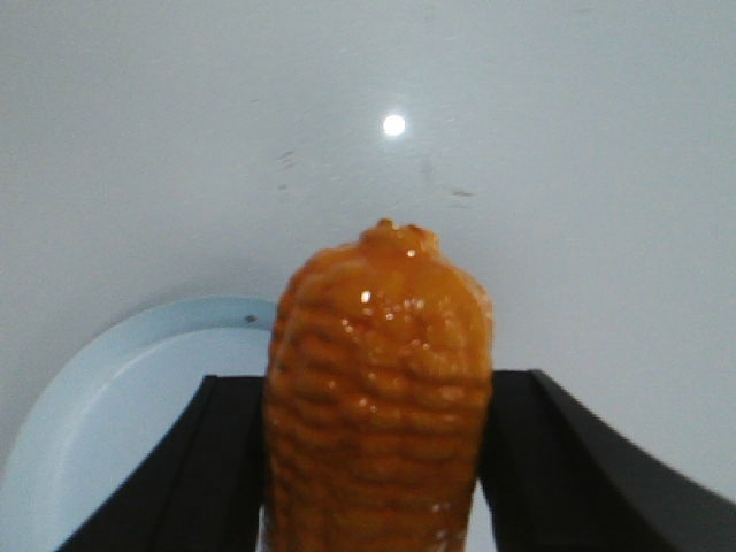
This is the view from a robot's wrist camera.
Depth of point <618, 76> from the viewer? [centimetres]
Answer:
30.4
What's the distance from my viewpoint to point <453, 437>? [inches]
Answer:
3.8
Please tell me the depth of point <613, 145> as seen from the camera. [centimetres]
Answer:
29.4
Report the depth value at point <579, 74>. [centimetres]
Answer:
30.4
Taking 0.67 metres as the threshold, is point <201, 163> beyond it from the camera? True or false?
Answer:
false
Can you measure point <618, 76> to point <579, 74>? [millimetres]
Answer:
21
